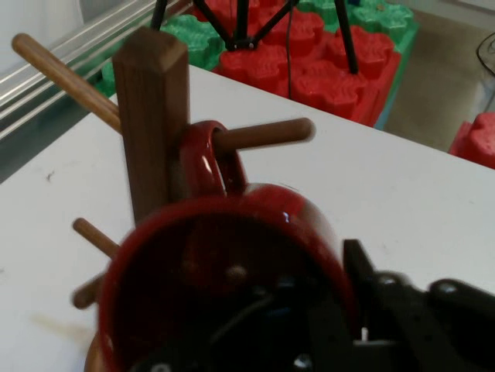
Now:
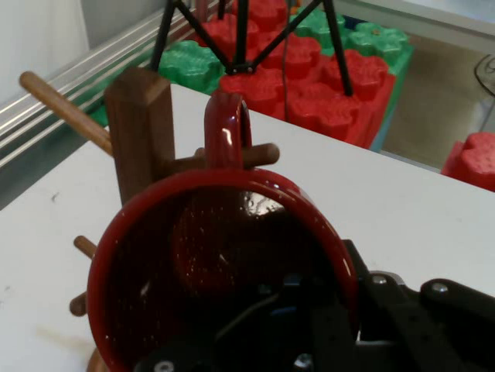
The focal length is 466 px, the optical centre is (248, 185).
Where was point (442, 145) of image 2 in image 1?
[443, 126]
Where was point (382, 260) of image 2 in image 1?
[392, 243]
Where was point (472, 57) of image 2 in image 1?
[475, 38]
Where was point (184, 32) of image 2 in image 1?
[182, 5]
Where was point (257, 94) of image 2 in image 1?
[259, 71]
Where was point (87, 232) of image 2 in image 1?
[86, 213]
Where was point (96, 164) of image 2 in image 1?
[93, 143]
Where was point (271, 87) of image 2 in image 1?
[274, 64]
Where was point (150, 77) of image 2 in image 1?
[166, 40]
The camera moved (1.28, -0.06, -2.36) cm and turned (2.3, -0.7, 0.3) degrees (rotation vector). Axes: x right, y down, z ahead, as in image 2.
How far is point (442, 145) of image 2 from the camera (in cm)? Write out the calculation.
Match in image 1: (443, 126)
Lens distortion: small
With the camera's turn undone = (443, 126) rotated by (-2.3, 0.7, -0.3) degrees = (449, 144)
Parallax in x = 449 − 442 = 7 px, too small to triangulate
Depth by eye ≈ 160.6 cm
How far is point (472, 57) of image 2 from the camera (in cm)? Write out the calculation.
Match in image 1: (475, 38)
Lens distortion: small
With the camera's turn undone = (475, 38) rotated by (-2.3, 0.7, -0.3) degrees = (479, 56)
Parallax in x = 479 − 472 = 7 px, too small to triangulate
Depth by eye ≈ 207.1 cm
